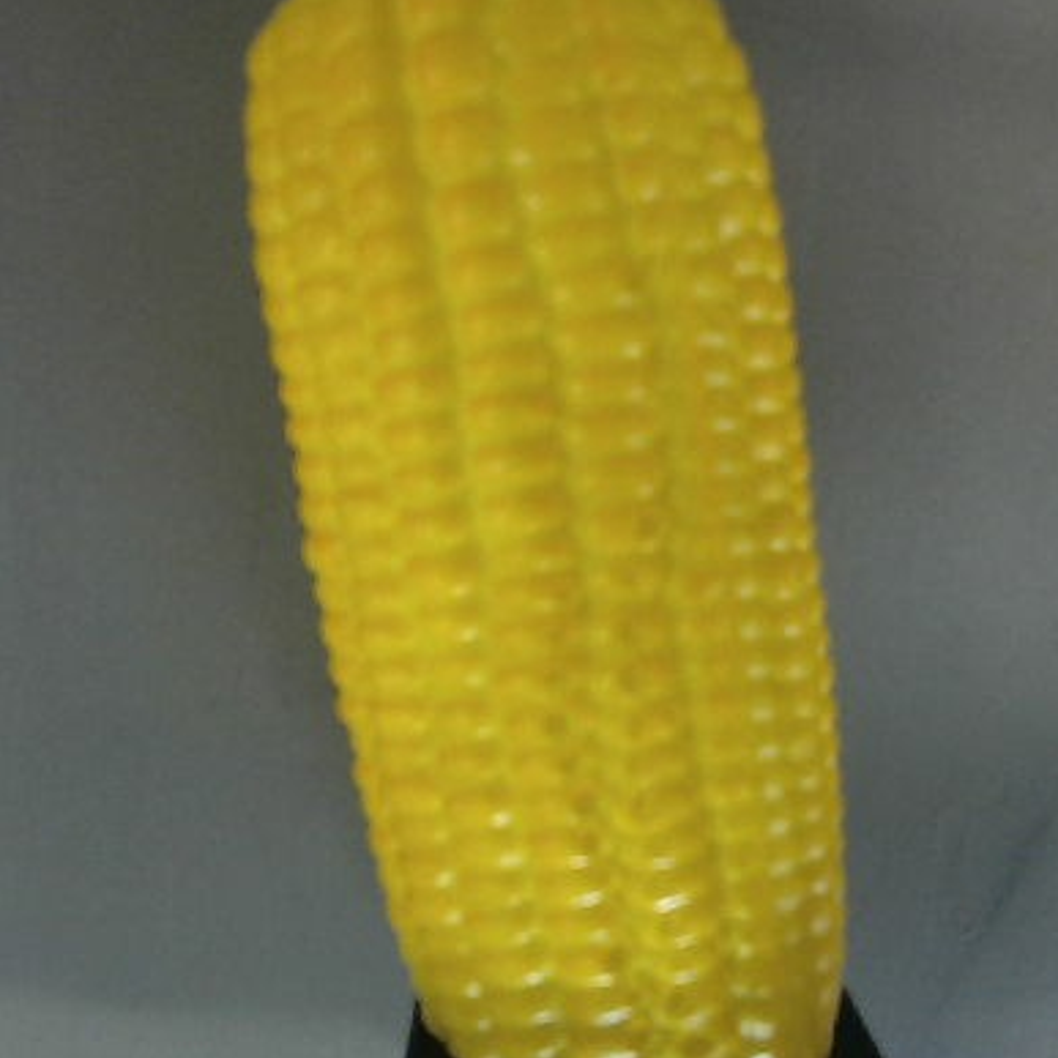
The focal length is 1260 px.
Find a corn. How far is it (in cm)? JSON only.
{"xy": [518, 247], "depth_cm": 11.1}
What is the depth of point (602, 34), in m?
0.111
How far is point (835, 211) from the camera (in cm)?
15.4
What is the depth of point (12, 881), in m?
0.159
